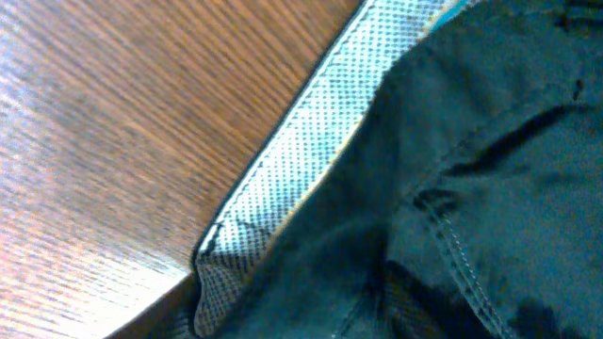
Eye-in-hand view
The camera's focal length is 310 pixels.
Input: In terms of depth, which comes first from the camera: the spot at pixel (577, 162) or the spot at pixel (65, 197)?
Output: the spot at pixel (65, 197)
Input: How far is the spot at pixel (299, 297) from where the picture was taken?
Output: approx. 94 mm
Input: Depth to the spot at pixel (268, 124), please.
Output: approx. 83 mm
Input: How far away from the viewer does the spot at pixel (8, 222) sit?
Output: approx. 76 mm
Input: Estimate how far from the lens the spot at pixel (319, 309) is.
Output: approx. 95 mm
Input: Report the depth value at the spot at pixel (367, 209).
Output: approx. 96 mm
